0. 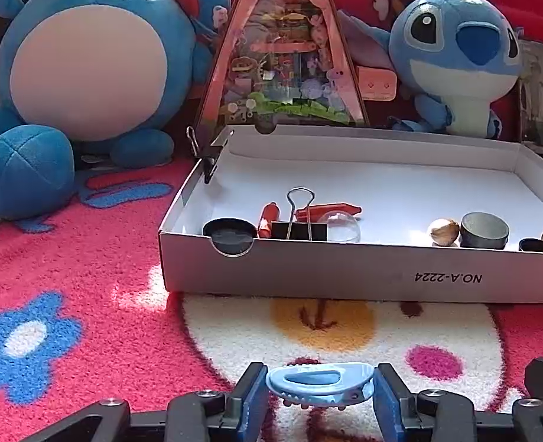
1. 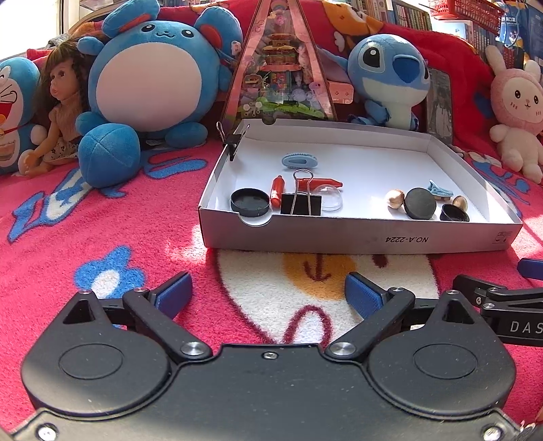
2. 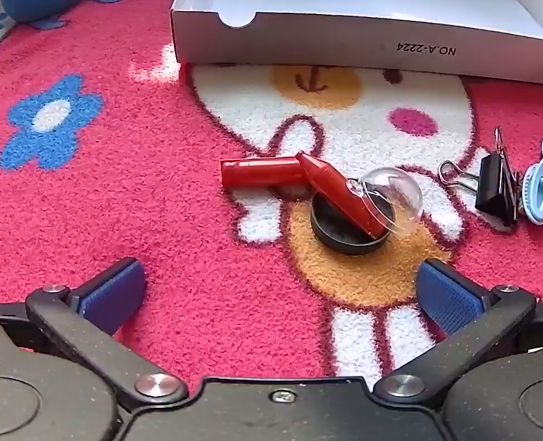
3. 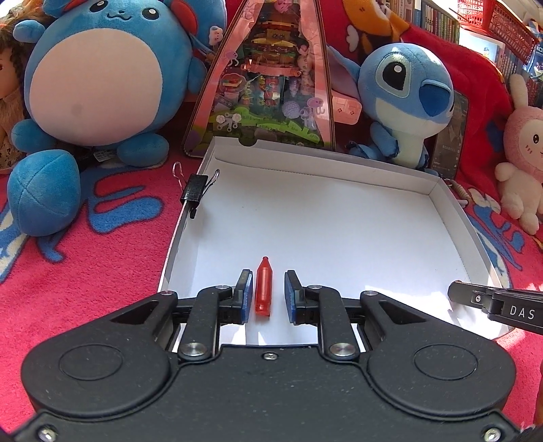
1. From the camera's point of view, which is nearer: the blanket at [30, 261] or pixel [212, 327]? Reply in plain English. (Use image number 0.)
Closer: pixel [212, 327]
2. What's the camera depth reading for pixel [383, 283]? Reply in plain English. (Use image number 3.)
It's about 198 millimetres away.
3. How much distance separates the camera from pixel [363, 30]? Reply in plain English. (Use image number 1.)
347 millimetres.
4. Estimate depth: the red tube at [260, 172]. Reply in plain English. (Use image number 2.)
It's roughly 175 millimetres from the lens.
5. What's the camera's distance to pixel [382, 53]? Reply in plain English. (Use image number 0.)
438 millimetres, roughly.
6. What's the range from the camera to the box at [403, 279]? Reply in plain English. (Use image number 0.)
That's 217 millimetres.
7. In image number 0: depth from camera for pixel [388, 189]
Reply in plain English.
Roughly 358 millimetres.
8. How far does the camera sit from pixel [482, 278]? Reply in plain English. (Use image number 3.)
195 millimetres or so.
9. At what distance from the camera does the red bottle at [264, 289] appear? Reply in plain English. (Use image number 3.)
Roughly 169 millimetres from the viewpoint.
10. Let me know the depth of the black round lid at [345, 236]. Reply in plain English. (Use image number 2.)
I'd say 162 millimetres.
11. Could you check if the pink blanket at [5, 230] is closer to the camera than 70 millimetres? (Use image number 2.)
no
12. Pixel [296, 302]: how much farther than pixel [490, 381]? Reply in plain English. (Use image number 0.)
Something like 54 millimetres.
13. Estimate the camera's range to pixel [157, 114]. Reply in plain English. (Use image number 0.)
Approximately 408 millimetres.
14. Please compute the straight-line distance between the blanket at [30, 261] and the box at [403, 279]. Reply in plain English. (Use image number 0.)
Close to 230 millimetres.
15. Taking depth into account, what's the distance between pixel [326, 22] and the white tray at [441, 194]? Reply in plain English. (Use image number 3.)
Approximately 283 millimetres.
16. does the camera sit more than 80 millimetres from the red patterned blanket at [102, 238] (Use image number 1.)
yes
